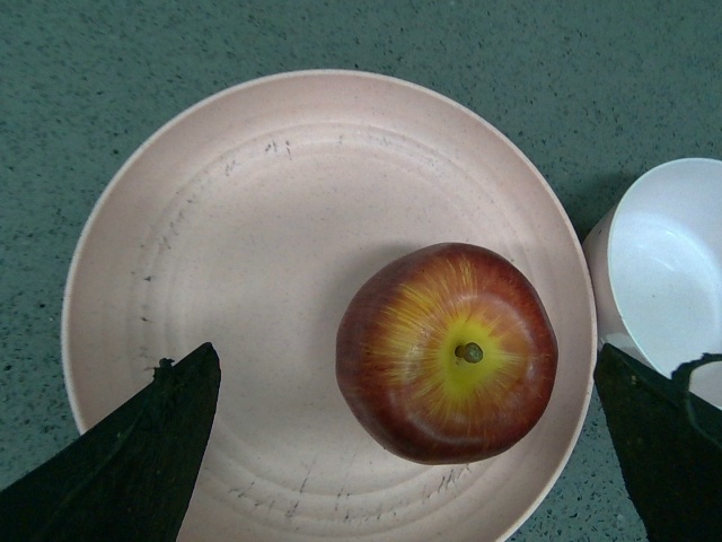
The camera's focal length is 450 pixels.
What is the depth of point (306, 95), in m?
0.220
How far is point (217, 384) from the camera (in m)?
0.100
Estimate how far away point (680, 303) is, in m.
0.248
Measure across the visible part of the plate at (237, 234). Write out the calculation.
Actual size ~ 22.6 cm
Edges: (64, 306), (592, 306)
Apparent size = 592 - 64 = 528 px
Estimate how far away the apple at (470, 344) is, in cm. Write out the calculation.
Actual size ~ 7.5 cm
Edges: (349, 405), (544, 308)
Apparent size = sqrt((544 - 349)**2 + (405 - 308)**2) = 218 px
Depth = focal length * actual size / apparent size = 450 * 7.5 / 218 = 15.5 cm
